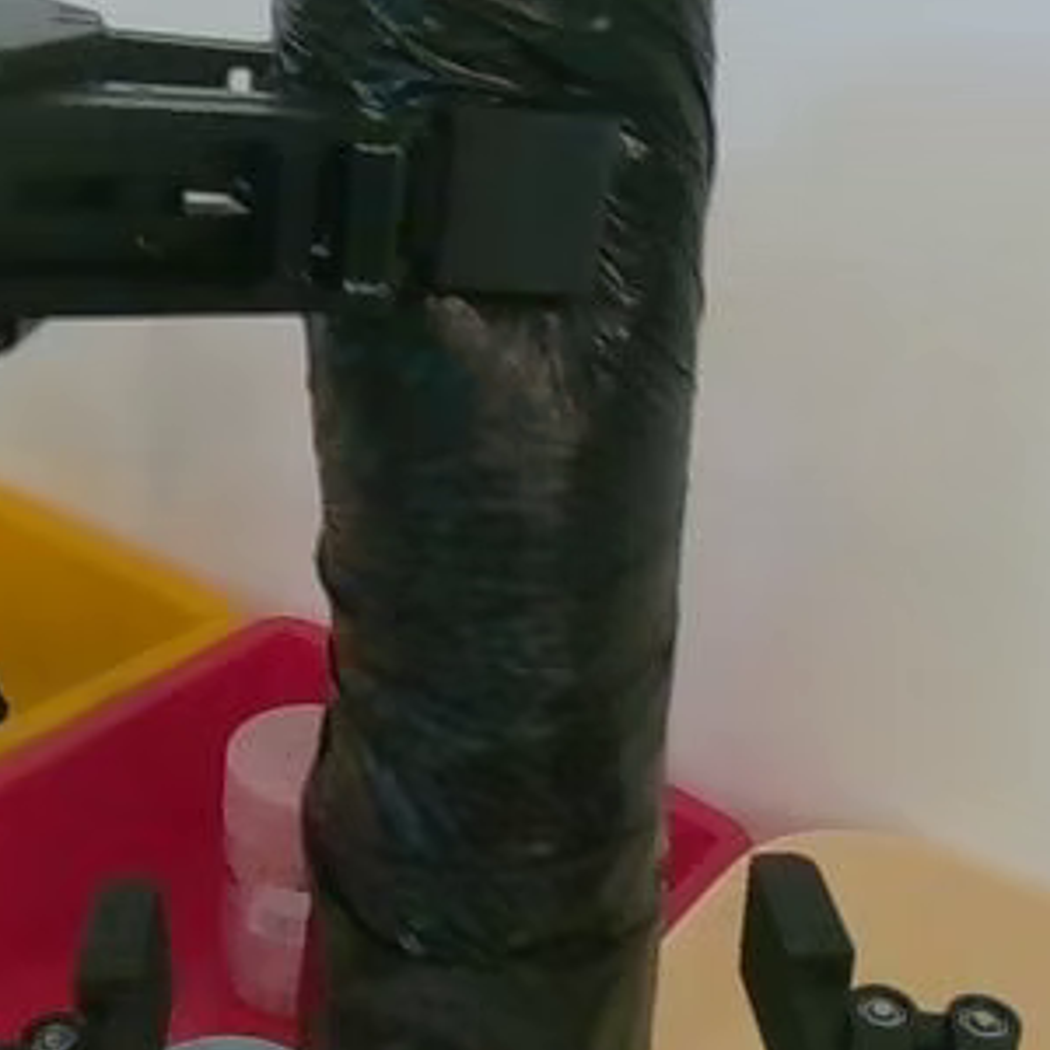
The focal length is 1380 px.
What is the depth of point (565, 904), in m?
0.170
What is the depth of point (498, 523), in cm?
15.3
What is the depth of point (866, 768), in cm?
39.7
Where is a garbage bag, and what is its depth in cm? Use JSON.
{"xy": [502, 439], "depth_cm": 14.8}
